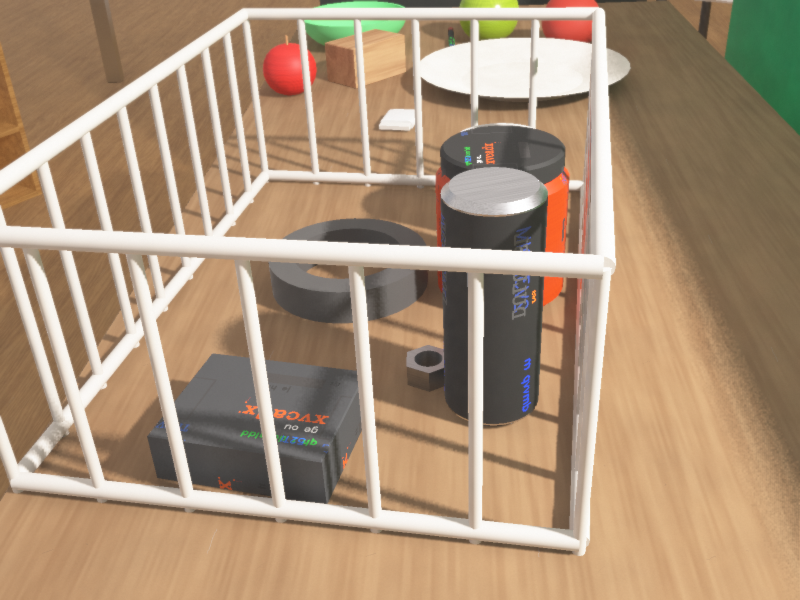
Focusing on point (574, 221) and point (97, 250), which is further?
point (574, 221)

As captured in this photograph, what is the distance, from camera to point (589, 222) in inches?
18.10

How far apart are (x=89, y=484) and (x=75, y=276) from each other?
0.120m

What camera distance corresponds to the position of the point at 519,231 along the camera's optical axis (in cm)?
41.6

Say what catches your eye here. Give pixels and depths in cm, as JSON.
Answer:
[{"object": "box", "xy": [235, 434], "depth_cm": 43.6}, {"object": "plate", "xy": [513, 68], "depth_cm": 105.2}]

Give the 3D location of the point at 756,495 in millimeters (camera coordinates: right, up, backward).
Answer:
(174, -95, -425)

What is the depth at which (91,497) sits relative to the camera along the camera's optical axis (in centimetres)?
43.8

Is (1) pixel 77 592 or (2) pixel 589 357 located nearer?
(2) pixel 589 357

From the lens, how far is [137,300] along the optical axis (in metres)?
0.370

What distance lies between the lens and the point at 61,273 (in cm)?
202.2

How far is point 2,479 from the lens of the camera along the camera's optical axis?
1416mm

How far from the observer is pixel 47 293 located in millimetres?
380

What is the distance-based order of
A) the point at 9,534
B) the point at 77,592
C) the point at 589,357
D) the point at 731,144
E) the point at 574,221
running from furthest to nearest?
the point at 731,144 → the point at 574,221 → the point at 9,534 → the point at 77,592 → the point at 589,357

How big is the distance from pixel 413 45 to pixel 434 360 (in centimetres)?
30.0

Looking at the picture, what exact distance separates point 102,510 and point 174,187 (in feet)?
0.813

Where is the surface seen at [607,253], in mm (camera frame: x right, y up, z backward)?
(77, 17, -324)

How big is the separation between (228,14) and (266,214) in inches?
152.67

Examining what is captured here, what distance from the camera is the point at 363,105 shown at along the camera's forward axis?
735 millimetres
